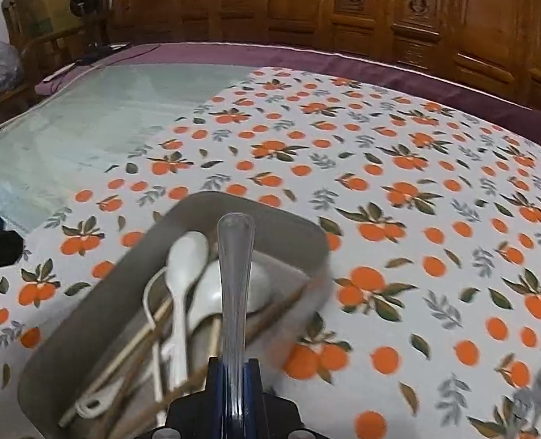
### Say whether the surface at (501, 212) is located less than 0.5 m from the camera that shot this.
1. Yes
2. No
1. Yes

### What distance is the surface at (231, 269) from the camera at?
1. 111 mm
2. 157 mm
2. 157 mm

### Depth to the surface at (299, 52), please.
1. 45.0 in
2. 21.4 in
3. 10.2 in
1. 45.0 in

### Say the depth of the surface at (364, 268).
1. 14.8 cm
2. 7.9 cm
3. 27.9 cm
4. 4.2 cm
3. 27.9 cm

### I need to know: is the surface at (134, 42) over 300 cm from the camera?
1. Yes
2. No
2. No

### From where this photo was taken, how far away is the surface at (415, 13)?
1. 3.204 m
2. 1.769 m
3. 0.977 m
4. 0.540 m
3. 0.977 m

